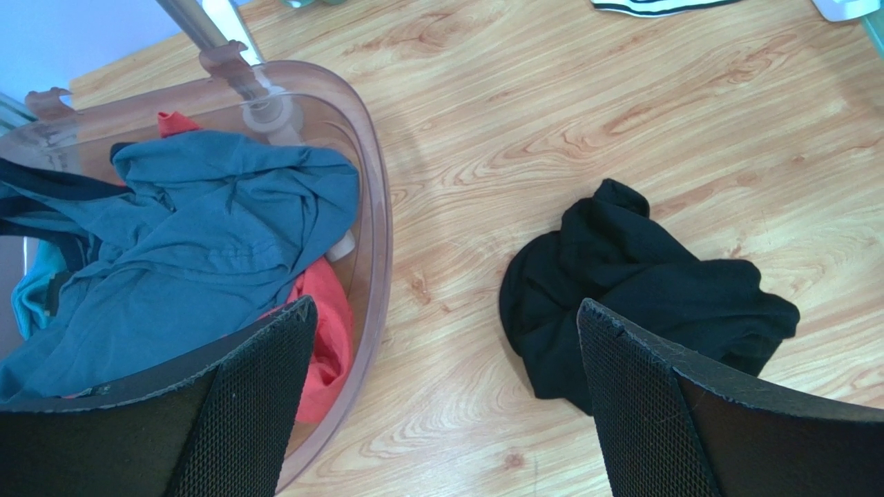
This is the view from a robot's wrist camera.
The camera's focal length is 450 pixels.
By how much should the gripper move forward to bring its tips level with the blue-grey garment at <235, 211>?
Options: 0.200 m | 0.092 m | 0.043 m
Answer: 0.200 m
The blue-grey garment at <235, 211>: left or right of the hand?
Options: left | right
Answer: left
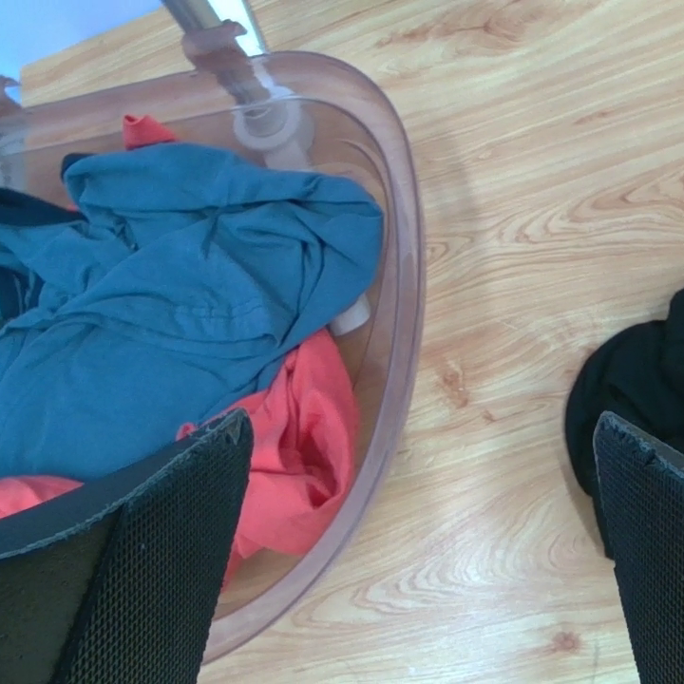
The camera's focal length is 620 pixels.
By how much should the gripper move forward to bring its tips level with the red cloth at <305, 411>?
Options: 0.076 m | 0.118 m | 0.285 m | 0.183 m
Answer: 0.118 m
The red cloth at <305, 411>: left or right of the hand?
Options: left | right
Answer: left
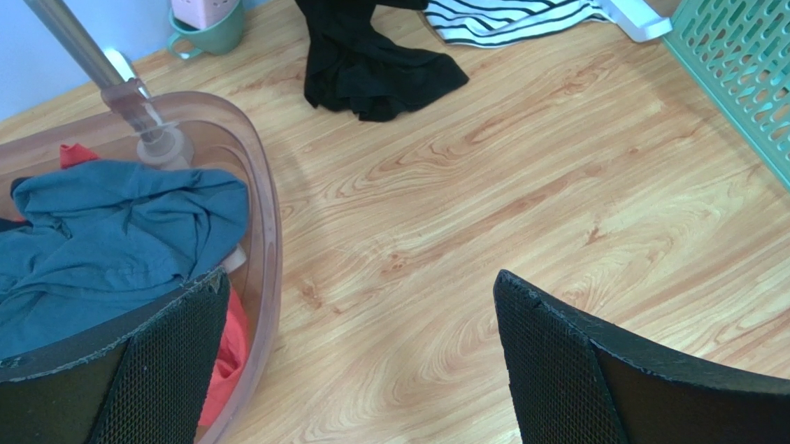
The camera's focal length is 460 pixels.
By how much should the gripper move forward to bring its tips level with the red cloth at <233, 341>?
Options: 0.035 m | 0.076 m
Answer: 0.076 m
The blue-grey garment at <137, 226>: left or right of the hand?
Options: left | right
Answer: left
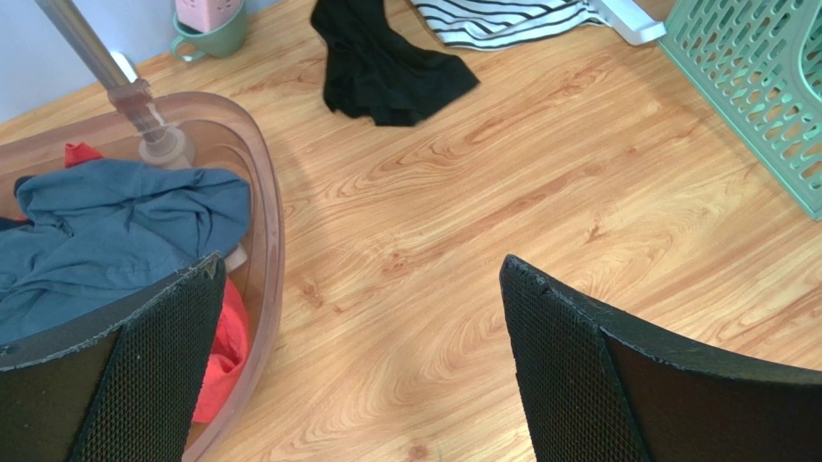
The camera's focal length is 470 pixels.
By how much should the gripper move forward to bring its tips level with the blue-grey garment at <130, 217>?
Options: 0.088 m | 0.133 m | 0.200 m | 0.301 m
Answer: 0.200 m
The red cloth at <230, 352>: left or right of the hand?
Options: right | left
Answer: left
